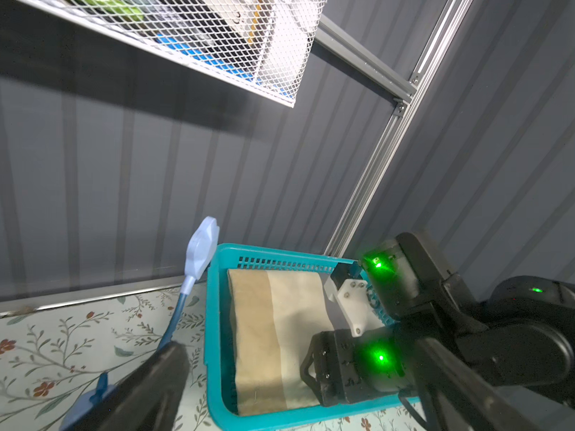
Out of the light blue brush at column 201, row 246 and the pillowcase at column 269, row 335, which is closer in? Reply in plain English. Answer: The light blue brush, by the look of it.
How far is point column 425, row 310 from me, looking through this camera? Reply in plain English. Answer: It's about 19.6 centimeters away.
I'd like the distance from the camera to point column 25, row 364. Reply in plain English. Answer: Estimated at 29.5 centimeters.
